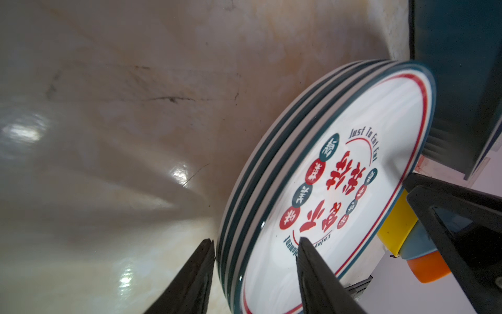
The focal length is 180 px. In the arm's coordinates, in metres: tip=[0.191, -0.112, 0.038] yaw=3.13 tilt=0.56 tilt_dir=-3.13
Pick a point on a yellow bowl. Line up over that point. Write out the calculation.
Yellow bowl: at (398, 225)
Going straight down, the gripper lands at: (225, 211)
Offset right in the picture ≈ 0.231 m
Offset up in the picture ≈ -0.105 m
Picture right, in the arm's axes = (cos(yaw), sin(yaw)) = (cos(3.13), sin(3.13)) = (-1.000, 0.012)
Picture up, in the arm's axes = (-sin(yaw), cos(yaw)) = (-0.012, -1.000)
Move = offset right * picture right + offset up * picture up = 0.231 * (-1.000, 0.012) + (-0.105) * (-0.012, -1.000) = (-0.230, 0.108) m
Target = tip + move = (0.191, -0.112) + (-0.230, 0.108) = (-0.039, -0.004) m
Distance to move = sqrt((-0.230)^2 + 0.108^2) = 0.254 m
Lined up before moving (within 0.02 m)? 0.254 >= 0.02, so no
